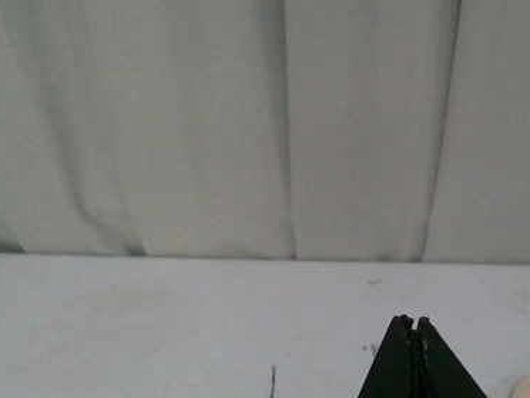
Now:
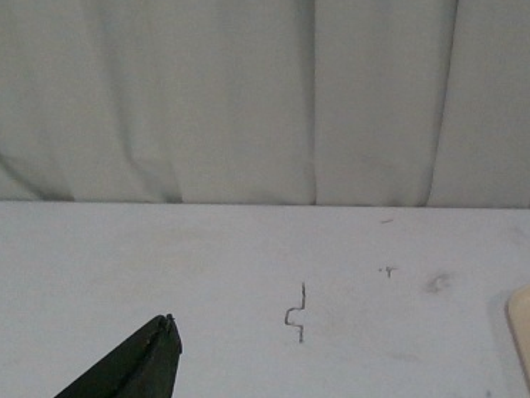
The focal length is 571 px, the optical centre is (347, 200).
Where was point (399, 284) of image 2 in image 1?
hidden
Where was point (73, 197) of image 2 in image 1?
[22, 248]
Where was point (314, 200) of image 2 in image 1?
[293, 254]
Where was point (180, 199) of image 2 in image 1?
[142, 251]
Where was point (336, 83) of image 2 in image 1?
[313, 131]
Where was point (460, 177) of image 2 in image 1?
[459, 233]
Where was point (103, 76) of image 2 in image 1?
[42, 122]
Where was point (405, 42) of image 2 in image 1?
[393, 85]
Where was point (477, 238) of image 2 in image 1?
[478, 305]
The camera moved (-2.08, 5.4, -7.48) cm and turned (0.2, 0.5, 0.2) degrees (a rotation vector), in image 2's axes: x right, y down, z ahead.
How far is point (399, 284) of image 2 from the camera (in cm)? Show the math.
Same point in image 1: hidden, so can't triangulate
Depth: about 50.8 cm
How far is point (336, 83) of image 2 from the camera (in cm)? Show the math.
Same point in image 1: (313, 131)
Lens distortion: small
Without the rotation = (313, 131) rotated by (-0.2, -0.5, -0.2) degrees = (308, 133)
Disparity in y = 133 - 83 = 50 px
Pixels from centre = 133 - 200 = -67 px
Depth = (focal length * move down - pixels from centre * move ahead) / disparity = (571 * 5.4 - (-67) * (-7.48)) / 50 = (3083.4 - 501.16) / 50 = 2582.24 / 50 = 51.6 cm
